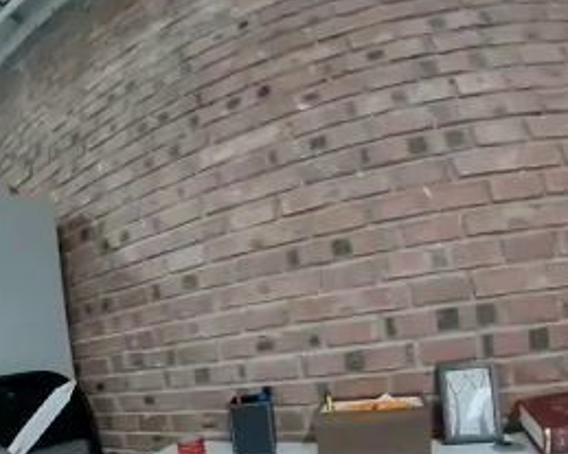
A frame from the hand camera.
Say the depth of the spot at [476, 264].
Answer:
64.0 cm
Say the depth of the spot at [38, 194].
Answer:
105.3 cm
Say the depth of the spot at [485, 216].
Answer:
65.9 cm
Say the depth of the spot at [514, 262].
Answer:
62.4 cm
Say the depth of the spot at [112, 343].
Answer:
82.0 cm
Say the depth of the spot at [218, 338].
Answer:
73.7 cm
